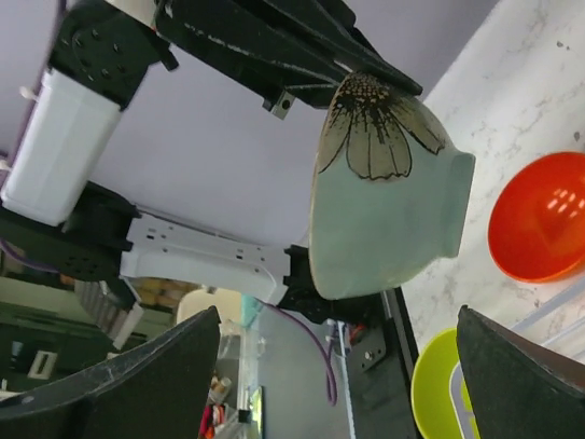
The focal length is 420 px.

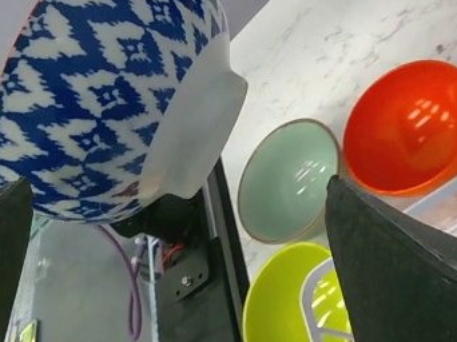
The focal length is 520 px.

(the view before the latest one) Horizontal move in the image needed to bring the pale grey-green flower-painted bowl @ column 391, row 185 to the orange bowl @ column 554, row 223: right.
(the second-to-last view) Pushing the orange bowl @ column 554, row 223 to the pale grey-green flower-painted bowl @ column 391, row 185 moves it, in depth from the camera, closer
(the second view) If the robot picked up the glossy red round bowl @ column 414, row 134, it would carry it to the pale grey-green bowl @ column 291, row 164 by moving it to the left in the frame.
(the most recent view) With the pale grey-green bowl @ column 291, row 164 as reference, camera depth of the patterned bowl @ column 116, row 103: closer.
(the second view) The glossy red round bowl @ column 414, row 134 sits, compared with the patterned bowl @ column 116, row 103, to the right in the photo.
